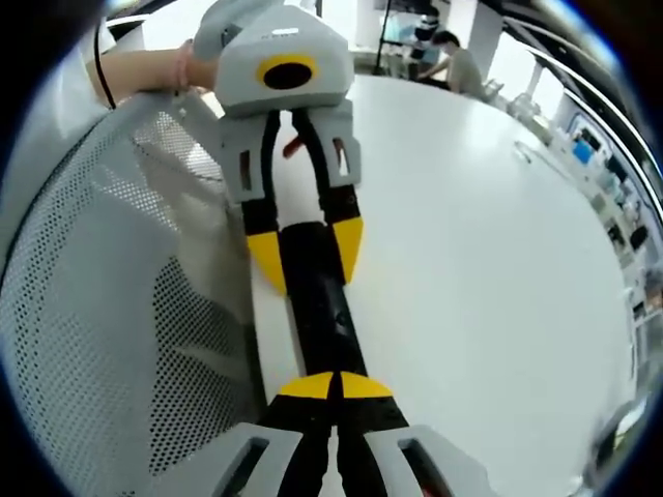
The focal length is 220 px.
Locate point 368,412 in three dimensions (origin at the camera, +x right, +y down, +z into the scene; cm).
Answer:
(1.2, 5.1, 6.4)

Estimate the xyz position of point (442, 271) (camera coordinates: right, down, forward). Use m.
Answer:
(0.098, 0.005, 0.179)

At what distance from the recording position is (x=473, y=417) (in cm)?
11.9

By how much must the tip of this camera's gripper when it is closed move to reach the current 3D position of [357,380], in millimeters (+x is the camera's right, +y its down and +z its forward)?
(1, -1, -33)

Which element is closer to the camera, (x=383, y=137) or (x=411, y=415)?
(x=411, y=415)

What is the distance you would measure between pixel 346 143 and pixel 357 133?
0.663 ft

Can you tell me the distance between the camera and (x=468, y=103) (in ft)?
1.72

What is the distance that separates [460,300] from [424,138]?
0.915 ft

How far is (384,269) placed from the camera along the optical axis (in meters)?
0.18

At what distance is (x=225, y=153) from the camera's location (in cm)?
11.1

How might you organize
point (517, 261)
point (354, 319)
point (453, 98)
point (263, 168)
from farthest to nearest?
point (453, 98) > point (517, 261) > point (354, 319) > point (263, 168)

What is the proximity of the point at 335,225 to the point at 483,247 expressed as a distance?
0.17m

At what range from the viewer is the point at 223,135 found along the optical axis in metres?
0.11

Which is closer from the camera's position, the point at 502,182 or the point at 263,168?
the point at 263,168

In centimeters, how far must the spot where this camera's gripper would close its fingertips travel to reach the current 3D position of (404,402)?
5.7

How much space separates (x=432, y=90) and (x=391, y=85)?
193 mm

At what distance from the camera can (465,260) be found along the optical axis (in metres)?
0.19

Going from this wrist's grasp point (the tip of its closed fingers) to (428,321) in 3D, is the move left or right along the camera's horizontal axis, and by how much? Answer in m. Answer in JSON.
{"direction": "right", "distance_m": 0.064}

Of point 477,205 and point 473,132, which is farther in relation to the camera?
point 473,132

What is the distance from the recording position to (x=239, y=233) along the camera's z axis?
19.7cm

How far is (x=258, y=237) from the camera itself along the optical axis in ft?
0.42

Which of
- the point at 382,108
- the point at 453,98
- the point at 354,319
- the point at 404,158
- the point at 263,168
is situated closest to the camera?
the point at 263,168

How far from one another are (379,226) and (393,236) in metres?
0.02

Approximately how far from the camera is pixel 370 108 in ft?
1.12

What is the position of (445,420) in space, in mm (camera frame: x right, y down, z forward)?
(86, 118, 120)

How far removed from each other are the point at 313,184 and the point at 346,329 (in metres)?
0.15

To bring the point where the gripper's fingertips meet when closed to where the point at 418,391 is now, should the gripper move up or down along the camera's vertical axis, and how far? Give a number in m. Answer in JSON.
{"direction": "down", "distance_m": 0.036}
